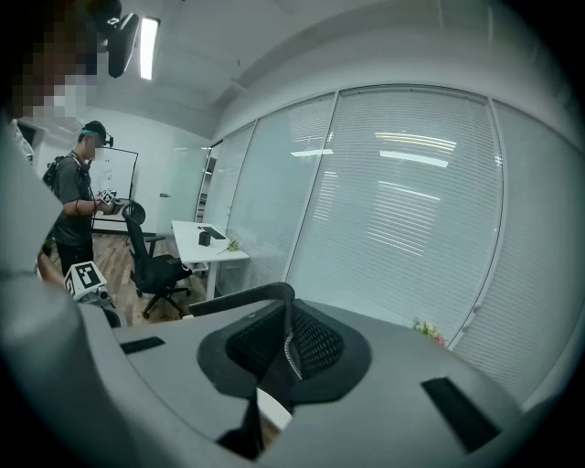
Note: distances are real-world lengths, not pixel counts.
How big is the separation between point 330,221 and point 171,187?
379.0 centimetres

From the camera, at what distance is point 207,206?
2.43m

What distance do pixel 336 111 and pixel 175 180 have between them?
3.69m

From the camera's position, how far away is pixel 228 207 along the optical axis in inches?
69.93

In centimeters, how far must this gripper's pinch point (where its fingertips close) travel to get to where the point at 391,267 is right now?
73.5

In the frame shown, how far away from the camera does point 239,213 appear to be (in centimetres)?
157.3

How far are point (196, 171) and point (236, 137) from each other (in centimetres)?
185.9

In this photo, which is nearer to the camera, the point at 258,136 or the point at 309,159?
the point at 309,159

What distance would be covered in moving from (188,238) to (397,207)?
1817 mm

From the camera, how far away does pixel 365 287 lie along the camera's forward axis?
27.07 inches

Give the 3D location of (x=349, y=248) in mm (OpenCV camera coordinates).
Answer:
(334, 89, 765)

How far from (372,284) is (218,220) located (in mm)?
2062

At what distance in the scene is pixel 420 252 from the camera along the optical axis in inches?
20.83

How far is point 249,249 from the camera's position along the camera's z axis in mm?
1386

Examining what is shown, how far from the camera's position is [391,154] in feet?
2.05

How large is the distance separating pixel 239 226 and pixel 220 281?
91.6 centimetres

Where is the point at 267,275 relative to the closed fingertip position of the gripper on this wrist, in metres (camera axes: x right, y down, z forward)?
(-0.213, 0.327, 1.081)

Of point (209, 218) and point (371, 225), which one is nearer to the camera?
point (371, 225)

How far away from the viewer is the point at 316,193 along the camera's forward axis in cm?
92.5

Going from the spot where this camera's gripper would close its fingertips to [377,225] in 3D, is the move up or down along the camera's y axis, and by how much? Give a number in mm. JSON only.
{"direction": "up", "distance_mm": 93}

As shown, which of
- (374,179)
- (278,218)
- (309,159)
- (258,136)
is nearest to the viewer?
(374,179)

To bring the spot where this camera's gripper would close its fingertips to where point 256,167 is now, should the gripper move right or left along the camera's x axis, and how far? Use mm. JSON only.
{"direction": "left", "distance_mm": 390}

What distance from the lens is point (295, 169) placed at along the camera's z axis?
1061 mm

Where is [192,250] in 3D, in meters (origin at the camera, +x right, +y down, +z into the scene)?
(-0.889, 0.162, 1.073)

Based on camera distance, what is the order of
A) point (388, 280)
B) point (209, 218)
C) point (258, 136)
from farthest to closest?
point (209, 218)
point (258, 136)
point (388, 280)

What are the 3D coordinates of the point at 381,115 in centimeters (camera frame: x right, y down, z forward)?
(58.1, -76.2, 64.2)

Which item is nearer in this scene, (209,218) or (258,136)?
(258,136)
